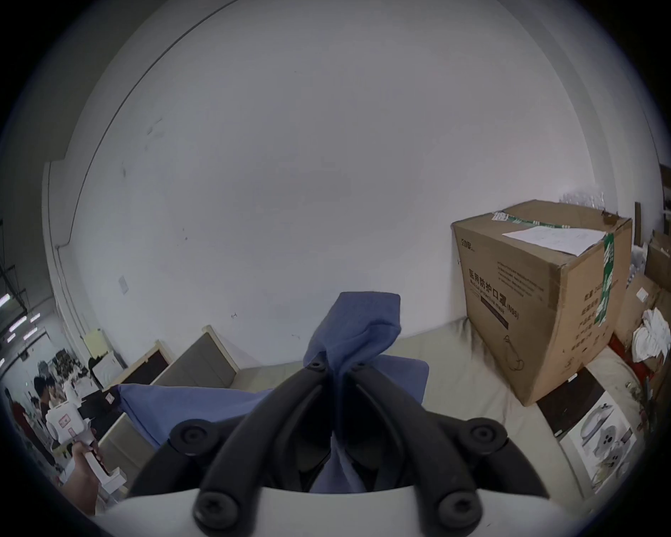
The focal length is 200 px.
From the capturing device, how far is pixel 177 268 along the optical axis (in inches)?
42.04

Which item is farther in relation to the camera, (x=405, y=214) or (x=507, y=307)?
(x=405, y=214)

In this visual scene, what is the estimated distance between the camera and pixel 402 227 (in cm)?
83.6

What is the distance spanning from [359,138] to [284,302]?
0.860 m

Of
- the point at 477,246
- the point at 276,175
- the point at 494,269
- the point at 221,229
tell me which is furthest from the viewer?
the point at 221,229

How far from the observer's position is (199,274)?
105.1cm

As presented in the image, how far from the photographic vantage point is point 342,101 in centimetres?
69.2

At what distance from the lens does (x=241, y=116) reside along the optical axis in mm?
751

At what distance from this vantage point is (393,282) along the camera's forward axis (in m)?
0.916

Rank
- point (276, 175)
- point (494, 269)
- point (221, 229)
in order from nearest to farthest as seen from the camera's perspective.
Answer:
point (494, 269) < point (276, 175) < point (221, 229)

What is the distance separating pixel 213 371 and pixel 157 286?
79.6 centimetres

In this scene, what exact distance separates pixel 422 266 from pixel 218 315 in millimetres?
1203

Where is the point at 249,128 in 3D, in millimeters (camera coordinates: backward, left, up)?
(-769, 415, 680)

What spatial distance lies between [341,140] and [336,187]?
0.210m

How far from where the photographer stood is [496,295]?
54.7 cm

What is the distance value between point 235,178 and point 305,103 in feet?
1.620

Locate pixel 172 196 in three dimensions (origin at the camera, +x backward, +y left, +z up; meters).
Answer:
(-0.926, 0.999, 0.446)

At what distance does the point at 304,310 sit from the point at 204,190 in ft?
2.801

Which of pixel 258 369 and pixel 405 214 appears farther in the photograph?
pixel 258 369

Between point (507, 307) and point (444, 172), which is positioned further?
point (444, 172)

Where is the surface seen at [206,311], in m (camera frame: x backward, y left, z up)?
(-1.128, 0.844, -0.277)

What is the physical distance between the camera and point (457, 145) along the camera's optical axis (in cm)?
67.4

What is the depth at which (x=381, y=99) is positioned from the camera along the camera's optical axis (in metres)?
0.664
